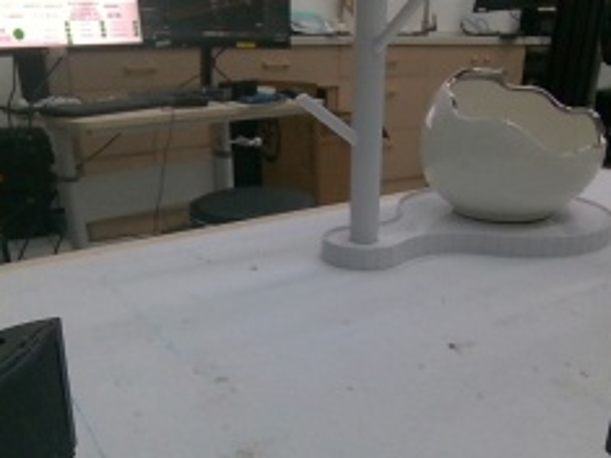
Quick one: depth of the egg-shaped white bowl, in centimeters? A rough figure will do. Return JSON. -> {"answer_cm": 38}
Check whether the egg-shaped white bowl measures more than 30 centimeters from side to side. Return JSON. -> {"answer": false}
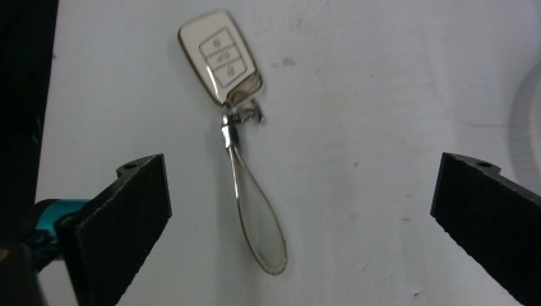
Quick one: depth of the fob at pixel 213,43, in centimeters? A rough figure will do. Return JSON. -> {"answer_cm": 19}
Check whether the fob at pixel 213,43 measures more than 9 centimeters from side to side. Return JSON. -> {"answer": false}
